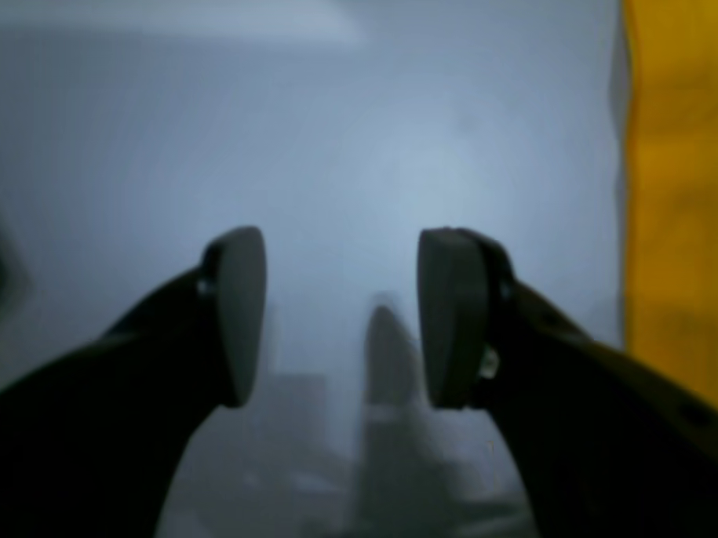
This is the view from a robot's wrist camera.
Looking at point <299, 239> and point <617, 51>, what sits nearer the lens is point <617, 51>.
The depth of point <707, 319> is 0.144 m.
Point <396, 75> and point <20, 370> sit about 0.284 m from each other.
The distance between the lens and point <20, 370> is 0.262 m.
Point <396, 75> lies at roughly 0.191 m from the camera.
